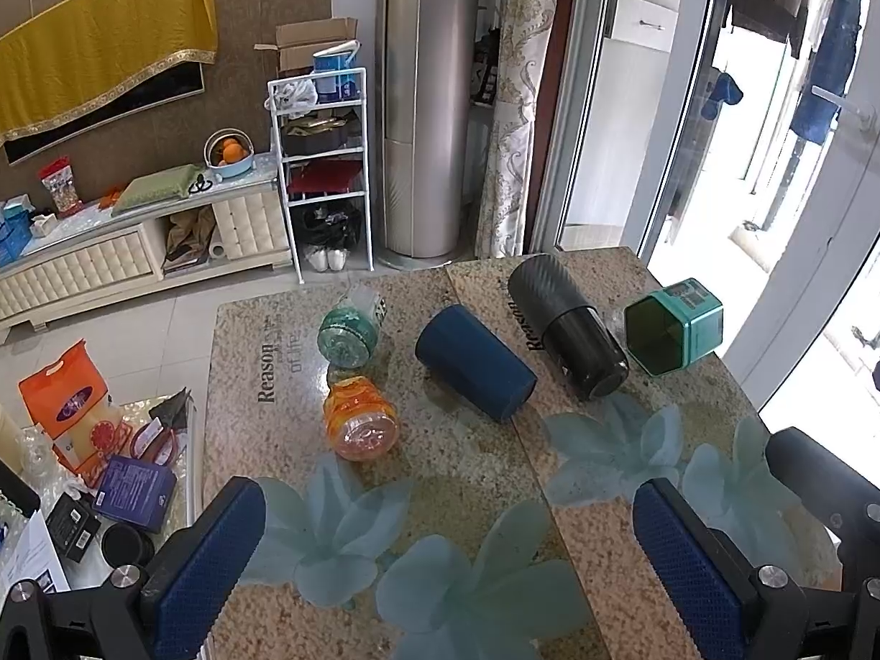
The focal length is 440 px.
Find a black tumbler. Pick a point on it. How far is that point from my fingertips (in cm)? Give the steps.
Where the fingertips would meet: pixel (455, 471), depth ≈ 13.1 cm
Black tumbler: pixel (571, 330), depth ≈ 45.2 cm
Ahead = object depth − fingertip depth = 45.2 − 13.1 = 32.1 cm
Right of the fingertips ≈ 12.1 cm
Down from the fingertips ≈ -6.2 cm
Straight-line distance = √(ahead² + right² + down²) = √(32.1² + 12.1² + (-6.2)²) = 34.9 cm
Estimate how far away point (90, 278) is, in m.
1.390
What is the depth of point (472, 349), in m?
0.425
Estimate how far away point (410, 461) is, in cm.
40.9
